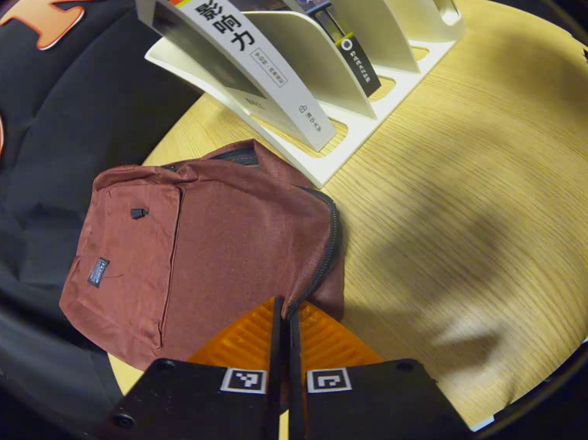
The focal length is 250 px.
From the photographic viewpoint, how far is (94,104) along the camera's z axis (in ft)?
1.099

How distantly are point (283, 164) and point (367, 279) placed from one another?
11.7cm

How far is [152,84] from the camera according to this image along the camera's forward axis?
39.4 centimetres

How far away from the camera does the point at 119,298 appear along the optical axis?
0.244m

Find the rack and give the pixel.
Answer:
[371,21]

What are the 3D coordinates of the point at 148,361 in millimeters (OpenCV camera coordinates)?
(-153, 181, 193)

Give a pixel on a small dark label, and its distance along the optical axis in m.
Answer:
[98, 271], 0.269 m

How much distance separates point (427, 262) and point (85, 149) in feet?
2.150

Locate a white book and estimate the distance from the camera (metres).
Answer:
(240,51), 0.129 metres

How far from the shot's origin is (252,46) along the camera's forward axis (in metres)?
0.130

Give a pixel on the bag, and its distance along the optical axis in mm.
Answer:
[194,251], 226 mm

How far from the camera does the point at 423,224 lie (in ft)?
0.528

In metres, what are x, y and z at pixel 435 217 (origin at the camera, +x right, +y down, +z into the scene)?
(0.103, 0.000, 0.158)

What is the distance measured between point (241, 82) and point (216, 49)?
5.0 cm

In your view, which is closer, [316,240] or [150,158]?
[316,240]

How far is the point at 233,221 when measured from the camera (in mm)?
215

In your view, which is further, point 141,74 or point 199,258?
point 141,74

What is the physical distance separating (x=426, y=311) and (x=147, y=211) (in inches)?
12.14

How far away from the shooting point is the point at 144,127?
46.7 cm

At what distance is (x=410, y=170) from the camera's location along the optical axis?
0.177m

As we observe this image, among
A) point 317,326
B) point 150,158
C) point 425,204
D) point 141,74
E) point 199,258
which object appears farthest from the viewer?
point 150,158
